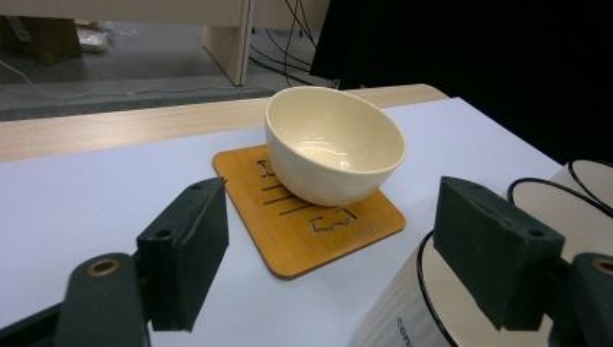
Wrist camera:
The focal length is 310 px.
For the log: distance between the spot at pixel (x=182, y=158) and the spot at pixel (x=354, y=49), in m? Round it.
Approximately 1.39 meters.
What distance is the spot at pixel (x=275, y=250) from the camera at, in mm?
Approximately 231 millimeters.
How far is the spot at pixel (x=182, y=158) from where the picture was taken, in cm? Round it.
Approximately 29 centimeters.
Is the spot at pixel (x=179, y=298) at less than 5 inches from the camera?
Yes.
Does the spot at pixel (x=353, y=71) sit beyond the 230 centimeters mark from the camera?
No.
